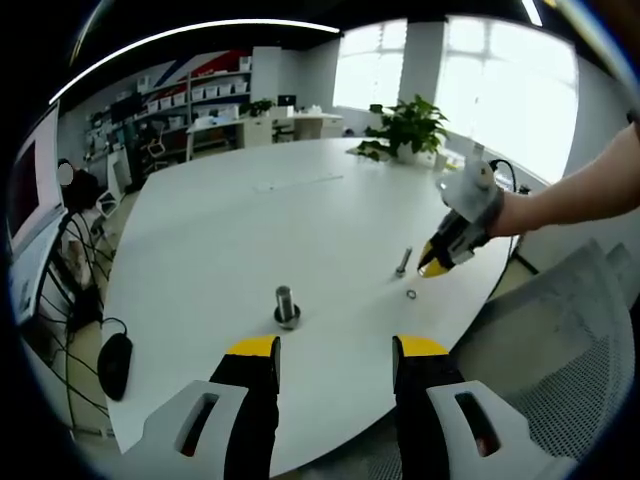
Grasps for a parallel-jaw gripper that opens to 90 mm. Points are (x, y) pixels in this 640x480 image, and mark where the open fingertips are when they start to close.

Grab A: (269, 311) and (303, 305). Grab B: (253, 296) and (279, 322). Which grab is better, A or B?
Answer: A

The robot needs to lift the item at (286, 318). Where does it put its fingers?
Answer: [[270, 308], [301, 305]]

